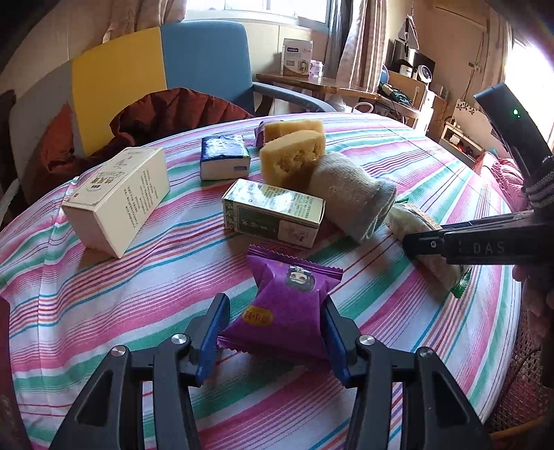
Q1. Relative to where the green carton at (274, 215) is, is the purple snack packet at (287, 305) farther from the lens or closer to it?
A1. closer

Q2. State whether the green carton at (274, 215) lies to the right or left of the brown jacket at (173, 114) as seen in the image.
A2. right

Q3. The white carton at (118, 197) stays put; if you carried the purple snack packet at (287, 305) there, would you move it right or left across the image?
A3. left

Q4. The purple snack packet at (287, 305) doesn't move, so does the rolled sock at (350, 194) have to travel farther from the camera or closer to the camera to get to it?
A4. closer

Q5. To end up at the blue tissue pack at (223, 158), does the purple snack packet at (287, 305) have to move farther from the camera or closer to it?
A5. farther

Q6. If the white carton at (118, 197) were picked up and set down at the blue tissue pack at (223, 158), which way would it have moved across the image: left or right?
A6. right

